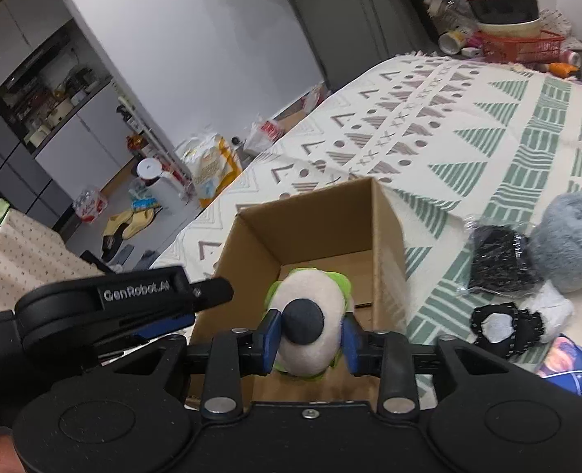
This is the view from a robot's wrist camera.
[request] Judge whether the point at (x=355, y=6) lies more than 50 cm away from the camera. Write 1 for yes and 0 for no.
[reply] 1
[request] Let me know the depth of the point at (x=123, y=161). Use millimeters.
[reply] 2178 mm
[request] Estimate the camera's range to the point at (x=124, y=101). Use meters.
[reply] 1.286 m
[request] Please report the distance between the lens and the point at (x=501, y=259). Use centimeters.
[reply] 21.0 cm
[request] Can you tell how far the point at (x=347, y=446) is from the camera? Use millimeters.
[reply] 45 mm
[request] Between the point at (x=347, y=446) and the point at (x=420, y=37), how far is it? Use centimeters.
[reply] 84.8 cm
